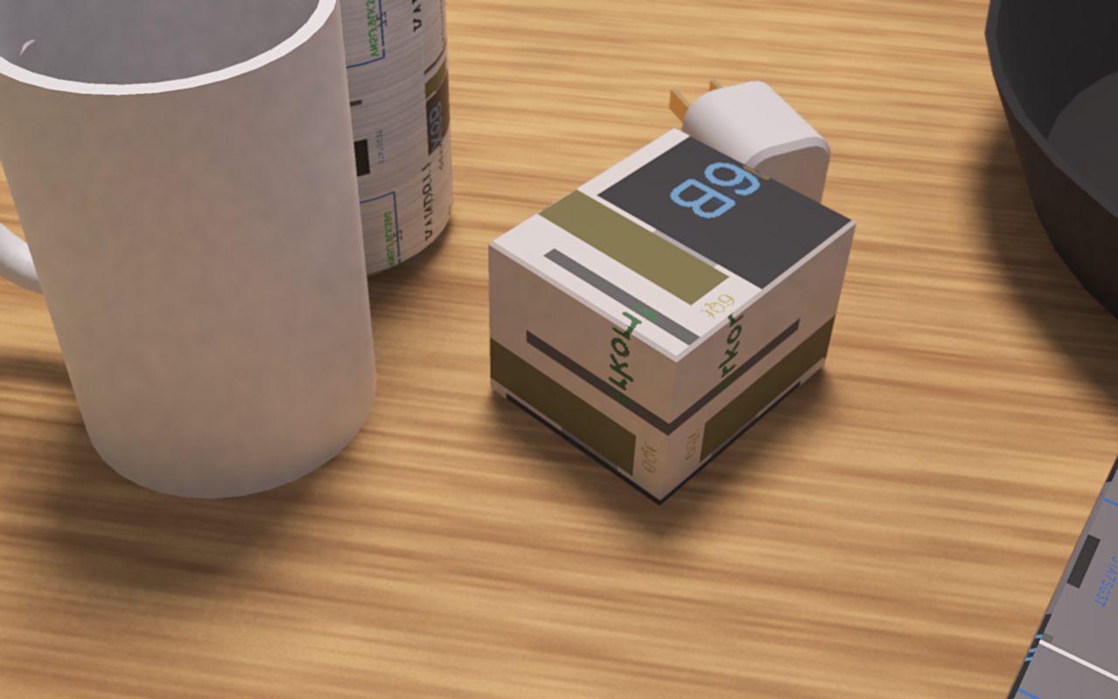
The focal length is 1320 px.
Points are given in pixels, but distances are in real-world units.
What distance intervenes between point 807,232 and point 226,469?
0.454 ft

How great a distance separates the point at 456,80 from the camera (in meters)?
0.422

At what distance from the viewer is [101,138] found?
22.8 cm

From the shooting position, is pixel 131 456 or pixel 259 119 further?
pixel 131 456

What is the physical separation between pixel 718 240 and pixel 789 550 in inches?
2.73

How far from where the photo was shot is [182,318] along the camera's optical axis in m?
0.257

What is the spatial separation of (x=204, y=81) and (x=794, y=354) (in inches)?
5.94

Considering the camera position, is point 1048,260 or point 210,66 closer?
point 210,66

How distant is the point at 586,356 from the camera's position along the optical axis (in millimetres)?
284

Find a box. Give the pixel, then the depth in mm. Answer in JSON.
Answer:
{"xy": [665, 308], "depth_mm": 274}

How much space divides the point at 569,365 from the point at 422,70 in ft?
0.271

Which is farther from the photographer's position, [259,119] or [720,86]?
[720,86]

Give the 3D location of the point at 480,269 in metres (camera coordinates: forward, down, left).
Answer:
(0.353, -0.021, 0.021)

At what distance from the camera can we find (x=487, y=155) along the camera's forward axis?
1.286 feet

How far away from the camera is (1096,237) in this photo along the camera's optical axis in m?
0.321

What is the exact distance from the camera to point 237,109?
0.231m

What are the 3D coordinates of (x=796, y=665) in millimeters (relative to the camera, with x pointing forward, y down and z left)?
(265, 64, -48)

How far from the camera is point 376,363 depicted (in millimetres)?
326
